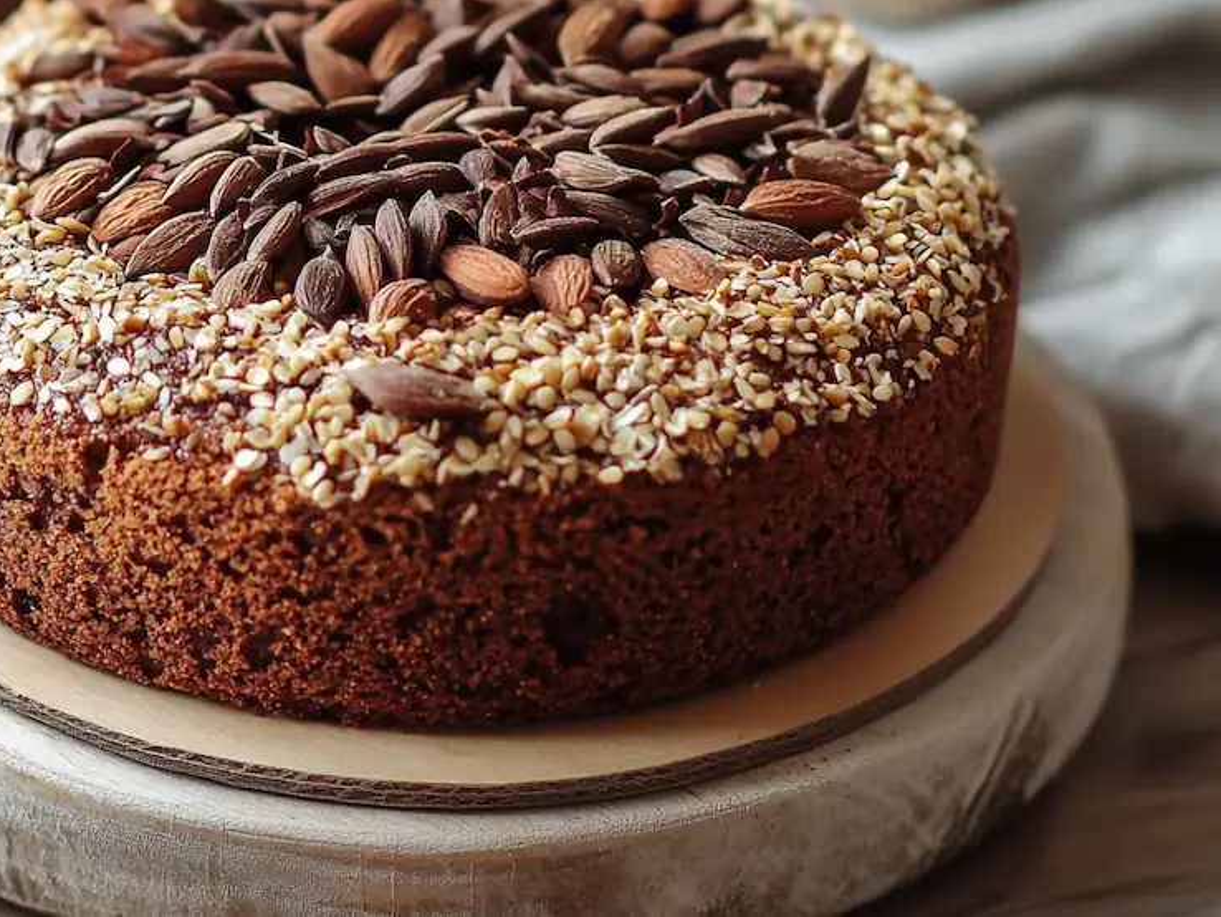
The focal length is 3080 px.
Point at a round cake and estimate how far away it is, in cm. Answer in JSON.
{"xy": [427, 323], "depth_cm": 52.3}
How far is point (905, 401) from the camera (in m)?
0.53
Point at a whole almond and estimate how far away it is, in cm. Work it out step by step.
Location: (414, 391)
Edges: (344, 374), (485, 408)
Apparent size = sqrt((485 - 344)**2 + (408 - 374)**2) = 145 px
Physical size ~ 2.4 cm
Depth = focal length * physical size / apparent size = 3080 * 2.4 / 145 = 51.0 cm
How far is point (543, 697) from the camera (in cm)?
51.7
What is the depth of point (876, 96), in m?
0.59
